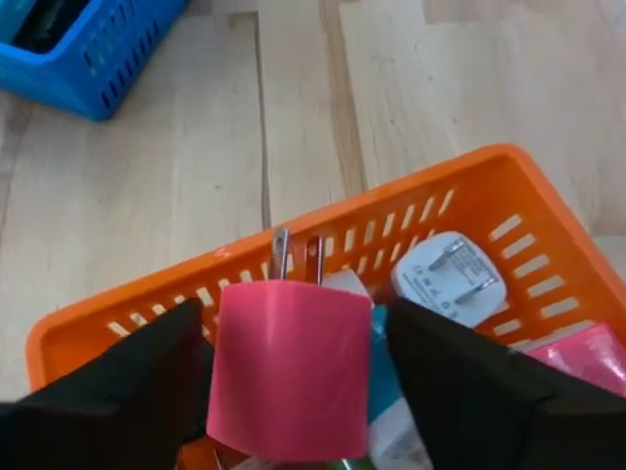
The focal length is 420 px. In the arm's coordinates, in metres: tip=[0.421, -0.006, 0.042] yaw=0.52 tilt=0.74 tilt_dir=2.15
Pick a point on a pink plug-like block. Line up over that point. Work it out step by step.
Pink plug-like block: pixel (290, 368)
Spot straight below the gripper: (298, 312)
Offset right in the picture ~ -0.003 m
Offset up in the picture ~ -0.016 m
Picture right, in the arm's axes = (cos(yaw), sin(yaw)) = (cos(0.52), sin(0.52)) = (0.868, 0.497)
Picture up, in the arm's axes = (-sin(yaw), cos(yaw)) = (-0.497, 0.868)
Move = offset right * picture right + offset up * picture up = -0.003 * (0.868, 0.497) + (-0.016) * (-0.497, 0.868) = (0.005, -0.015) m
Goal = tip + move = (0.421, -0.006) + (0.005, -0.015) = (0.426, -0.021) m
Length of the move = sqrt(0.005**2 + (-0.015)**2) = 0.016 m
Already lined up (within 0.02 m)? 0.016 < 0.02, so yes
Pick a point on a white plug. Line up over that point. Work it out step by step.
White plug: pixel (441, 277)
Spot straight below the gripper: (298, 312)
Offset right in the picture ~ 0.045 m
Offset up in the picture ~ 0.014 m
Picture right, in the arm's axes = (cos(yaw), sin(yaw)) = (cos(0.52), sin(0.52)) = (0.868, 0.497)
Picture up, in the arm's axes = (-sin(yaw), cos(yaw)) = (-0.497, 0.868)
Move = offset right * picture right + offset up * picture up = 0.045 * (0.868, 0.497) + 0.014 * (-0.497, 0.868) = (0.032, 0.035) m
Goal = tip + move = (0.421, -0.006) + (0.032, 0.035) = (0.453, 0.029) m
Length of the move = sqrt(0.032**2 + 0.035**2) = 0.047 m
Already lined up (within 0.02 m)? 0.047 >= 0.02, so no
